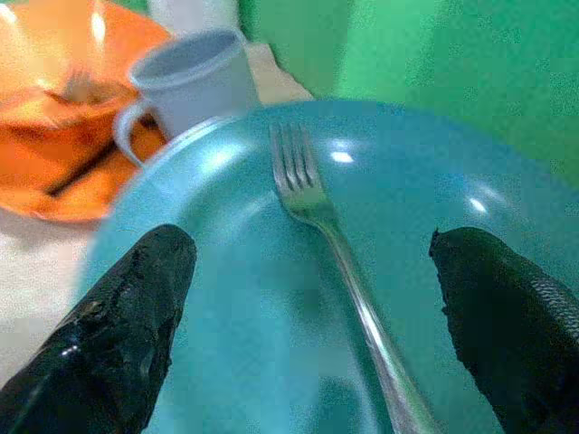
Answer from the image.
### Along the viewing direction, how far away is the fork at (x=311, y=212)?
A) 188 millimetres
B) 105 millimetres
A

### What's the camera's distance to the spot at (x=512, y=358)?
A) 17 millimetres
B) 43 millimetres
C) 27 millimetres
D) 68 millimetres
D

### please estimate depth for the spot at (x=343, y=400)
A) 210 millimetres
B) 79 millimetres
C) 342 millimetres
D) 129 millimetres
D

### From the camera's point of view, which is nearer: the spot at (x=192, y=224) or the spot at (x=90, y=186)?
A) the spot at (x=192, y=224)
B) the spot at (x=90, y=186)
A

